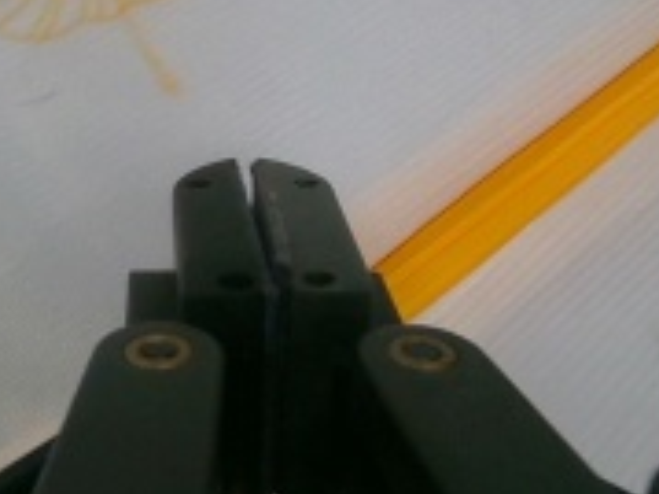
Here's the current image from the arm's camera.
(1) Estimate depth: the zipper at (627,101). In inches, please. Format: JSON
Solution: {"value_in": 5.3}
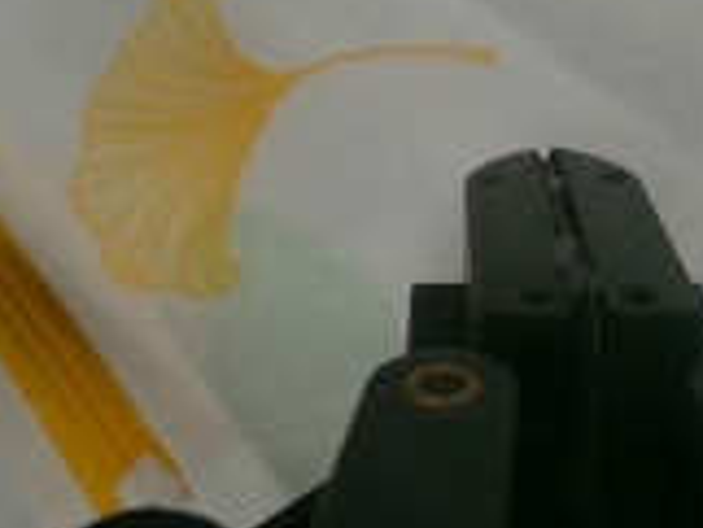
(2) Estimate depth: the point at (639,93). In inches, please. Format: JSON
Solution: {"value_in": 4.6}
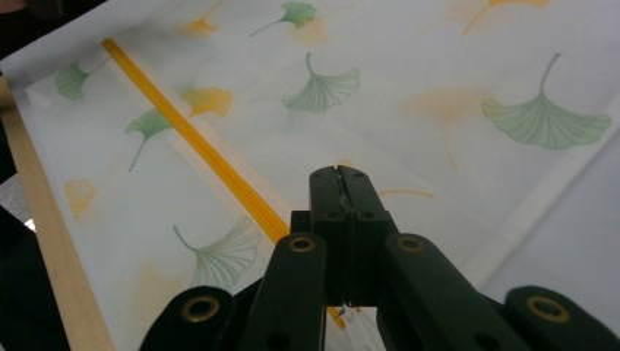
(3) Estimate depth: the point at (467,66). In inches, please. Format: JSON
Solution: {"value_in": 7.9}
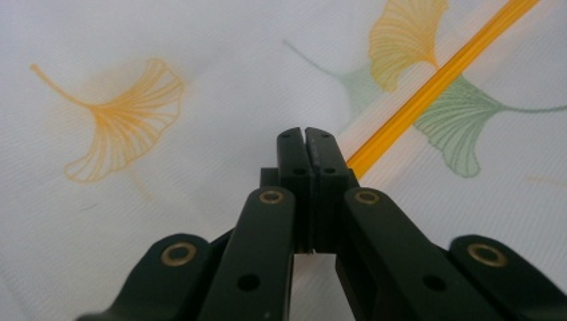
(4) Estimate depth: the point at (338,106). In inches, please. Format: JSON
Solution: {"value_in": 4.7}
